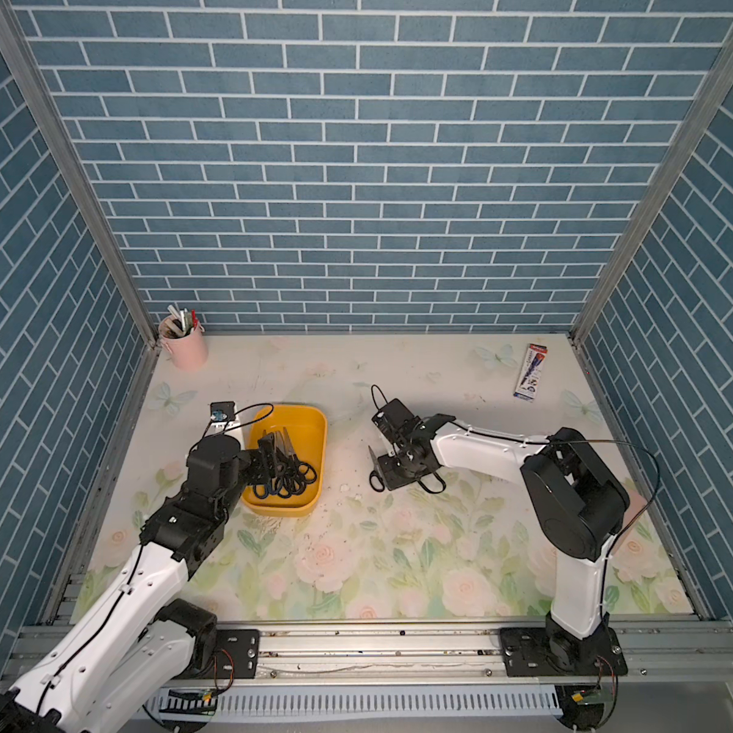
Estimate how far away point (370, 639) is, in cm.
78.6
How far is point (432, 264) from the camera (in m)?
1.100
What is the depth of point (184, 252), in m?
1.070
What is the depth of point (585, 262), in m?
1.100
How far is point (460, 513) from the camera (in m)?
0.919
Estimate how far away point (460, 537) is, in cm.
88.1
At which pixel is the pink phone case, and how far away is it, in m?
(636, 500), 0.918 m
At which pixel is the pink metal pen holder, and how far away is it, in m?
(192, 352), 1.102 m
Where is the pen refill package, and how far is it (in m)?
(526, 387), 1.105 m
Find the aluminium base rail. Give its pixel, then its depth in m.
(371, 655), 0.766 m
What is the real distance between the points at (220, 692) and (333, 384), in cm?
65.6
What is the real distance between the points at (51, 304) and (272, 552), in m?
0.636
